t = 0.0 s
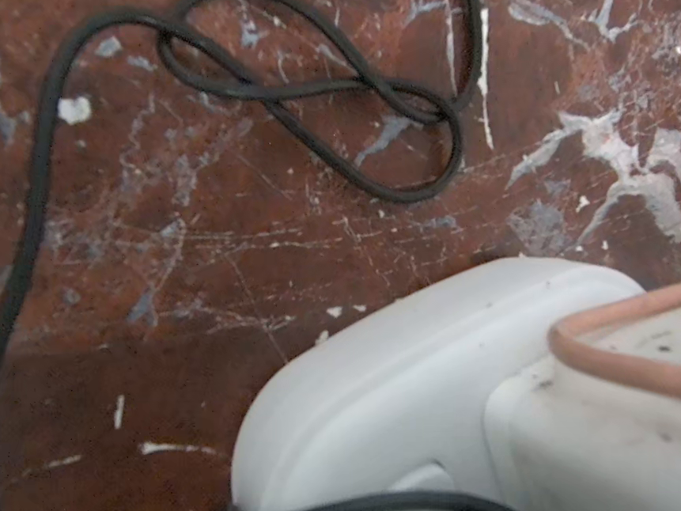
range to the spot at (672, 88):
154 mm
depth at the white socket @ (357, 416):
90 mm
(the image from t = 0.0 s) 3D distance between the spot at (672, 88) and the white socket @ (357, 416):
135 mm
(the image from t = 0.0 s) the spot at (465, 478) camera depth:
97 mm
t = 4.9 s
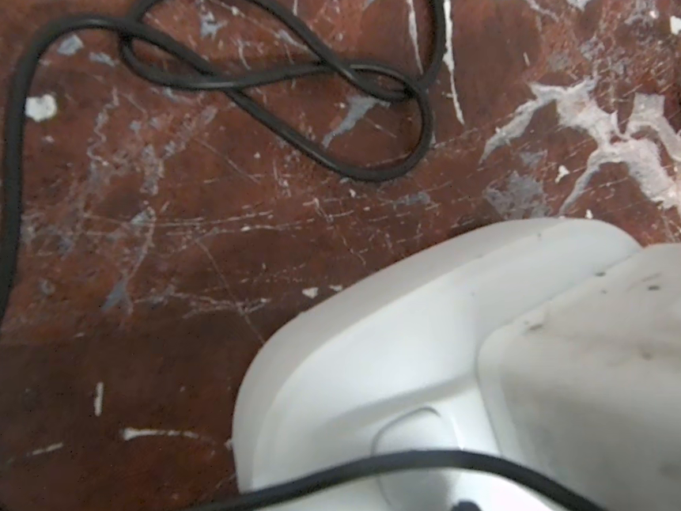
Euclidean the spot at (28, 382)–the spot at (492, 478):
90 mm
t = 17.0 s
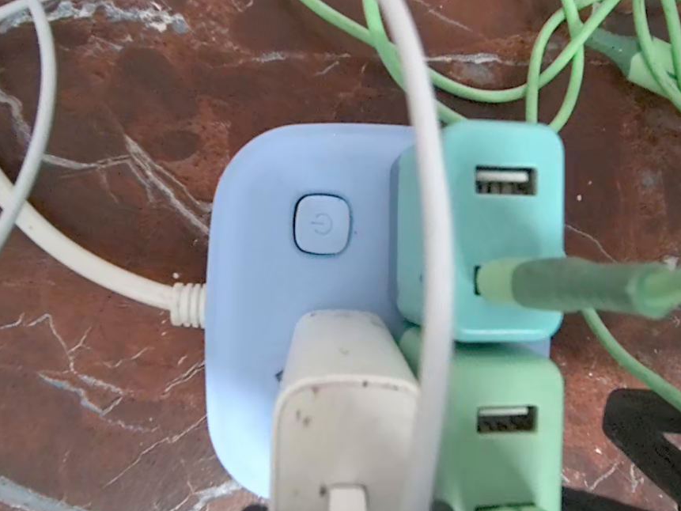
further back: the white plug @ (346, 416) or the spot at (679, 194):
The spot at (679, 194)
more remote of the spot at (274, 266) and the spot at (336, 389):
The spot at (274, 266)
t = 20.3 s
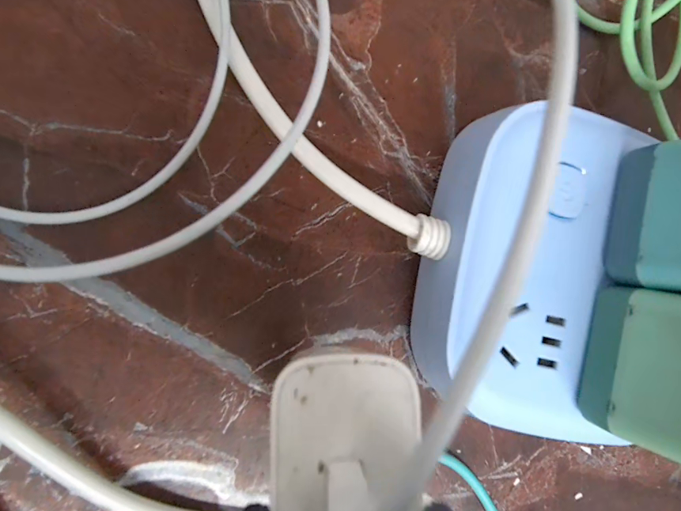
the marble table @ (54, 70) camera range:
148 mm
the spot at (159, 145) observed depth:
157 mm
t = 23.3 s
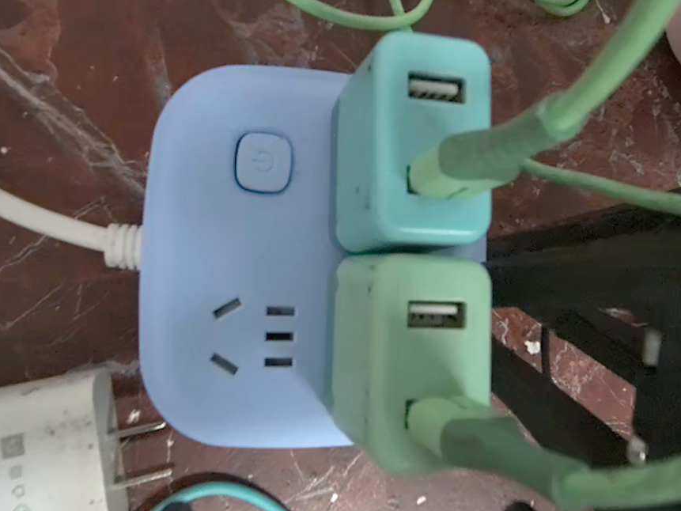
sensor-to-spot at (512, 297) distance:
126 mm
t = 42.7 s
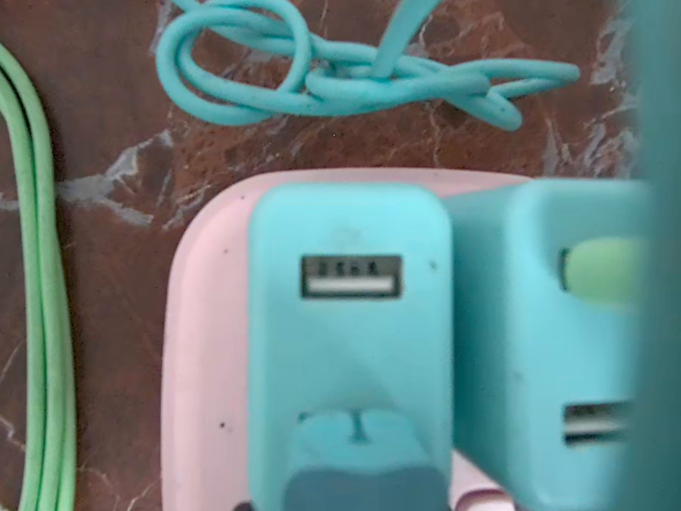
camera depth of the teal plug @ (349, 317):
66 mm
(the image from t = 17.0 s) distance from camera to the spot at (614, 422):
159 mm
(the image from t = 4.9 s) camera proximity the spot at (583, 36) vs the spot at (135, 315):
The spot at (135, 315)
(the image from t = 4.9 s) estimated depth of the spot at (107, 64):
106 mm
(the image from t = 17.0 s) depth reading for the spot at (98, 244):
166 mm
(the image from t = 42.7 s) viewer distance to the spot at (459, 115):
144 mm
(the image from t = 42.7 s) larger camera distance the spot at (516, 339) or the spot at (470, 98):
The spot at (470, 98)
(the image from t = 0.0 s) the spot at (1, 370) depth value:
98 mm
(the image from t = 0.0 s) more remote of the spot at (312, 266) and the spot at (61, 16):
The spot at (312, 266)
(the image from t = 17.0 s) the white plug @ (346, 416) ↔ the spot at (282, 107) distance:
111 mm
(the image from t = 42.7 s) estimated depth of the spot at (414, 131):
143 mm
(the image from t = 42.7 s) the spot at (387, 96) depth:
125 mm
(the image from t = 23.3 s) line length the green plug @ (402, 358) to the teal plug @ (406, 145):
39 mm
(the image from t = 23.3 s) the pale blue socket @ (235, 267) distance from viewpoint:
144 mm
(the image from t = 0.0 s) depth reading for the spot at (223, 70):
108 mm
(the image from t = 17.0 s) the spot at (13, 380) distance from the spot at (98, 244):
46 mm
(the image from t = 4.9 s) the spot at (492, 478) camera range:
102 mm
